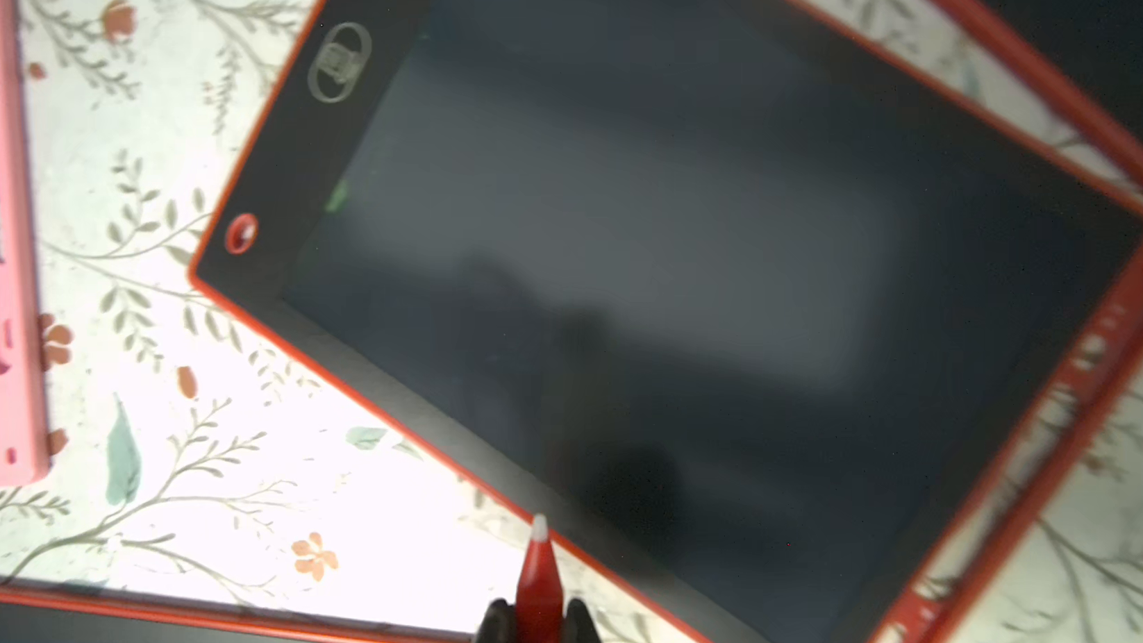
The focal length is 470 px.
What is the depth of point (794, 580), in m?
0.123
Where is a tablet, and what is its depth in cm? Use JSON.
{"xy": [671, 259], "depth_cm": 12.4}
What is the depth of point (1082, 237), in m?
0.113
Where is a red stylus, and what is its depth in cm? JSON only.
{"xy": [537, 586], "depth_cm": 8.5}
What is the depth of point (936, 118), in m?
0.115
